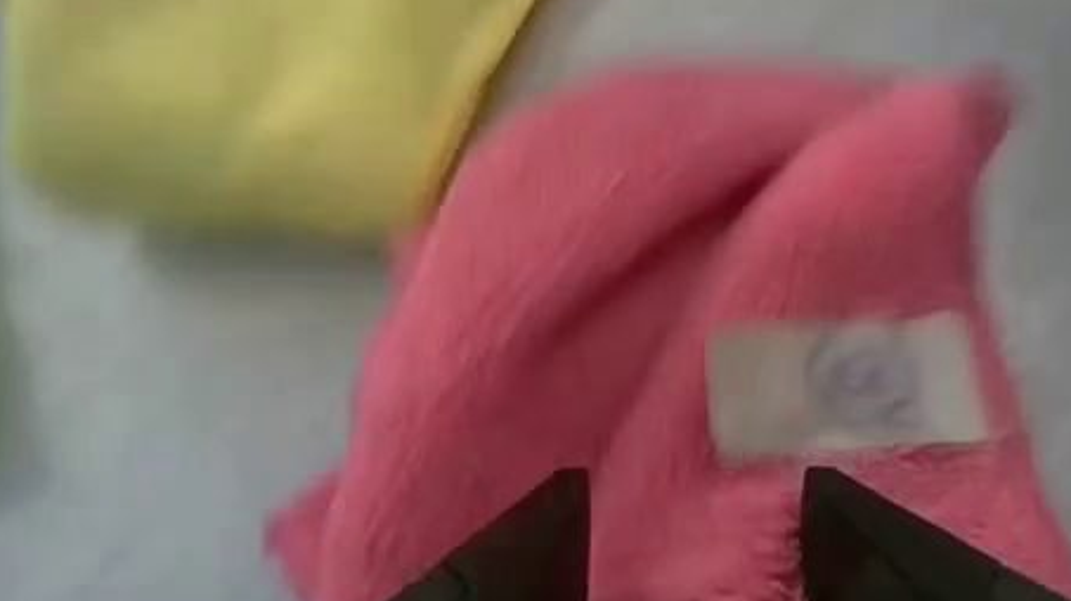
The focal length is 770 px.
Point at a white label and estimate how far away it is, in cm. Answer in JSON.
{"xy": [847, 384], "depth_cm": 12.1}
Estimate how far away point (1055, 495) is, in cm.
14.9
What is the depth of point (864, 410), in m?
0.120
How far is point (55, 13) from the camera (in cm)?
14.4
